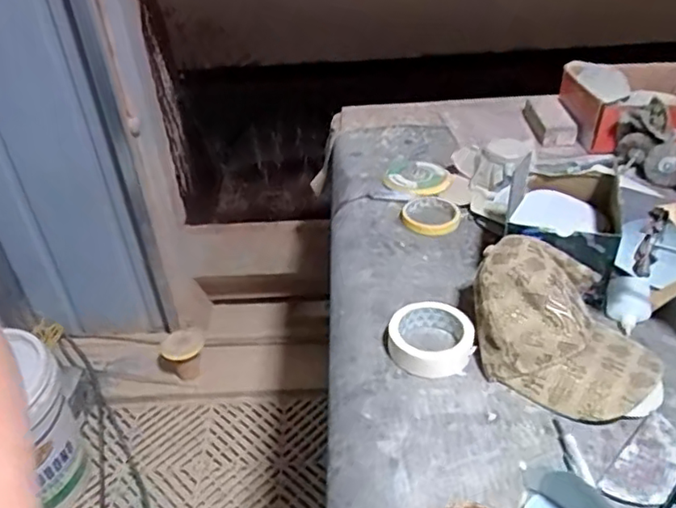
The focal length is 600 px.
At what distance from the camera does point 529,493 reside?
0.577 metres

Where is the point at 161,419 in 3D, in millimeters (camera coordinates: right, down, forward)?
(-482, 452, 1621)

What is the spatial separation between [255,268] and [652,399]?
1185 millimetres

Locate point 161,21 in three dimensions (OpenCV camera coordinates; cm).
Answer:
(-45.7, -60.0, 152.9)

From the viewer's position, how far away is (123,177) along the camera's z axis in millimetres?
1523

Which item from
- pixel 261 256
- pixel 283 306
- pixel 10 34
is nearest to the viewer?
pixel 10 34

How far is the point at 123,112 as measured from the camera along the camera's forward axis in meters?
1.415

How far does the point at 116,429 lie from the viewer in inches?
62.44

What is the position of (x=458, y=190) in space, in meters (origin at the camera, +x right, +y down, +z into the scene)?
(0.206, -0.109, 1.030)

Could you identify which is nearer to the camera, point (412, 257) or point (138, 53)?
point (412, 257)

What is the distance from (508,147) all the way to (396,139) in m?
0.256

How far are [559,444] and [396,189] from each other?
517mm

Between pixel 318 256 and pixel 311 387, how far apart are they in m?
0.402

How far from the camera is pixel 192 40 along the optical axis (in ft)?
5.152

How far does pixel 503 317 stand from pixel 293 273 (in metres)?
1.007

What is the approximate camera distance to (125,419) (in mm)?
1614

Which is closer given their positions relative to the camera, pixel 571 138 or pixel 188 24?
pixel 571 138

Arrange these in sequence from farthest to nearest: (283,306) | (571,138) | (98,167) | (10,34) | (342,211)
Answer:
(283,306)
(98,167)
(10,34)
(571,138)
(342,211)

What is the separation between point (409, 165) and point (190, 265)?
84.0 centimetres

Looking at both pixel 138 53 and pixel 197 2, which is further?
pixel 197 2

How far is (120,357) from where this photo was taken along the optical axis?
1.736m

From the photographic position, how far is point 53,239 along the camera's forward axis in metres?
1.620

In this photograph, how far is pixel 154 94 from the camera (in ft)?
5.001
